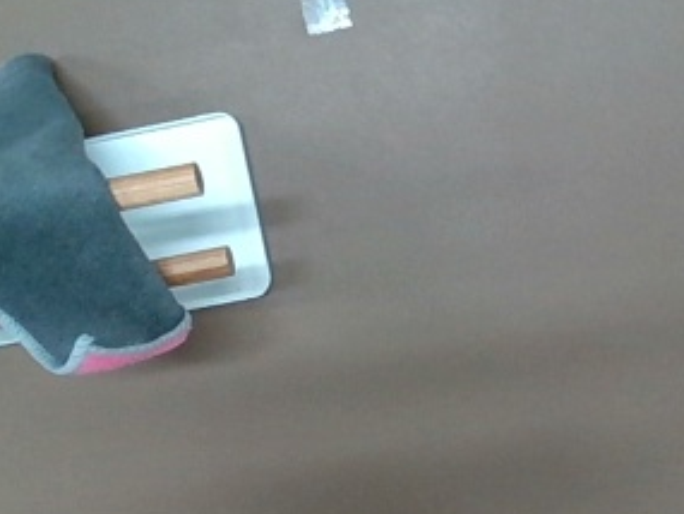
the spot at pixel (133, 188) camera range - 41.2 cm
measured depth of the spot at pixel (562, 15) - 51.6 cm
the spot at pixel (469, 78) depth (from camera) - 52.3 cm
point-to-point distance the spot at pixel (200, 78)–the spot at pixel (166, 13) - 3.9 cm
